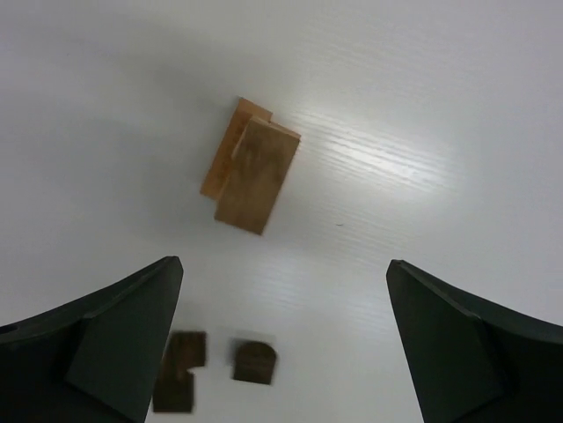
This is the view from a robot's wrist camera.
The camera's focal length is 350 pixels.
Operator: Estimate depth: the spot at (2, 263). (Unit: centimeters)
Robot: 27.5 centimeters
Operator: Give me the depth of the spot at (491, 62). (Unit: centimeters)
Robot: 25.3 centimeters
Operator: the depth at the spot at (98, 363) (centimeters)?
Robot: 8.4 centimeters
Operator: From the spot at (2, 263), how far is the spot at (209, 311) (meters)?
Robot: 0.170 meters
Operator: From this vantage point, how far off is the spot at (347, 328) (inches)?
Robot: 12.0 inches
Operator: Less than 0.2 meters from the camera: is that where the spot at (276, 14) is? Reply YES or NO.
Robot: NO
